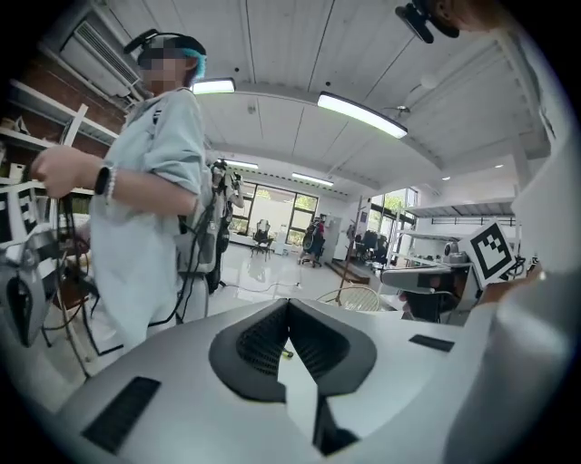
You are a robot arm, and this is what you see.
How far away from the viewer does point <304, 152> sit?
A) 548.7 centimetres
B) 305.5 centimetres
B

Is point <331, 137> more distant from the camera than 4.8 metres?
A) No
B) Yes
A

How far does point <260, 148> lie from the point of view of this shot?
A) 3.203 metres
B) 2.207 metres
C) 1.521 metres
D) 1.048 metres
A

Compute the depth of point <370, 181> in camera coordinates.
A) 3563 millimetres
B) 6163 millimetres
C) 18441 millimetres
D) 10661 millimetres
A

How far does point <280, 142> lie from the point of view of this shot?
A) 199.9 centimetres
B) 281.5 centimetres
B

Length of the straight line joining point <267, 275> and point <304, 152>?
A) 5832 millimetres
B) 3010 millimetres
B

